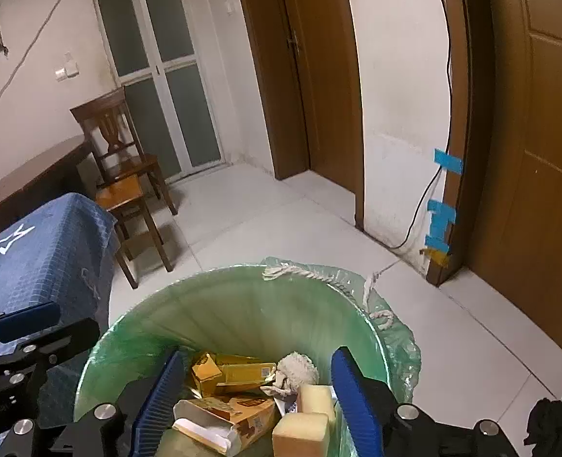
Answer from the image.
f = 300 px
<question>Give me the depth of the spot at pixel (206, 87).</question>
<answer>2.21 m</answer>
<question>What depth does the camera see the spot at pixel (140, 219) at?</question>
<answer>1.90 m</answer>
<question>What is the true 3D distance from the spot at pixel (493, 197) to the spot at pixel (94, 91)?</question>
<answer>2.48 m</answer>
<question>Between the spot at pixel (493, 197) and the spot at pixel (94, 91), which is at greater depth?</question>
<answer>the spot at pixel (94, 91)</answer>
